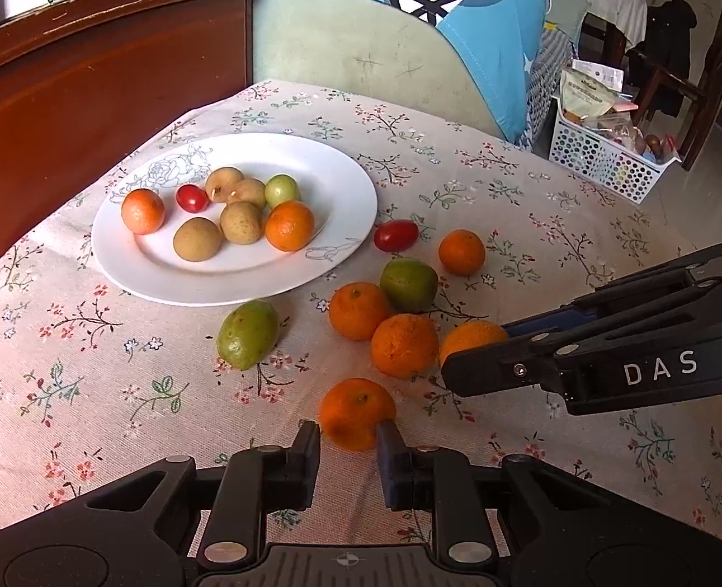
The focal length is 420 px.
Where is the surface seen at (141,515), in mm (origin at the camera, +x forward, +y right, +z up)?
(61, -40, -40)

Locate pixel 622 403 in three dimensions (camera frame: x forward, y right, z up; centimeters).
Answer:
(9.3, 7.1, -2.8)

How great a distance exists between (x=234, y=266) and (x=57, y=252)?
0.147 m

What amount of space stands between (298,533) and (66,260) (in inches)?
9.51

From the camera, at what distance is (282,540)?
14.5 cm

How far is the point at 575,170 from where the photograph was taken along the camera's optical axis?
3.815 ft

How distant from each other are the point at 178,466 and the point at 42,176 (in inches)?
12.45

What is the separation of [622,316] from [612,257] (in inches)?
9.01

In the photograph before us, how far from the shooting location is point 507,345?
0.144 metres

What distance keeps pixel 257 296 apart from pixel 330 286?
47 mm

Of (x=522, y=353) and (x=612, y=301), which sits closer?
(x=522, y=353)

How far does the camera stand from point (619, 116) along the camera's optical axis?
0.969 metres

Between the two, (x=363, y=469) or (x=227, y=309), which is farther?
(x=227, y=309)

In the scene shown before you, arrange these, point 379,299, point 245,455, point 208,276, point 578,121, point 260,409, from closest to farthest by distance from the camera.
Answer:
point 245,455 < point 260,409 < point 379,299 < point 208,276 < point 578,121

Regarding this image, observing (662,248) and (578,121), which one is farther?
(578,121)

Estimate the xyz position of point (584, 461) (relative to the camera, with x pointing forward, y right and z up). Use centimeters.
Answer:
(17.9, 11.5, -8.3)

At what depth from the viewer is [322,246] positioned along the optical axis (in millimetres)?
253

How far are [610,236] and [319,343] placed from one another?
0.271 meters

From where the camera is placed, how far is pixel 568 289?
0.267m

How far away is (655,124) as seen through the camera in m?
1.987

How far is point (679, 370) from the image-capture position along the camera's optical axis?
0.258 ft

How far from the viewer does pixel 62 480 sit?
14.3 centimetres

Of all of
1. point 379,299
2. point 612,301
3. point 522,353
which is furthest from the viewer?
point 379,299
